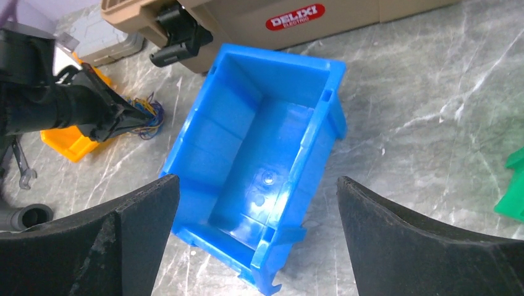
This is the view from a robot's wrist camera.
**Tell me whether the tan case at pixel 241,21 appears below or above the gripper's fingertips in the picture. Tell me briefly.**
In the picture, the tan case at pixel 241,21 is above the gripper's fingertips.

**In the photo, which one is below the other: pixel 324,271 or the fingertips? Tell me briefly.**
Pixel 324,271 appears below the fingertips in the photo.

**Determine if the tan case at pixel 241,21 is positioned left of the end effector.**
yes

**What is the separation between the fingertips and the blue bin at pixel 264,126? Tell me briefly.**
24.8 cm in a straight line.

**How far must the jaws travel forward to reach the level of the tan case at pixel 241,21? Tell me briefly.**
26.7 cm.

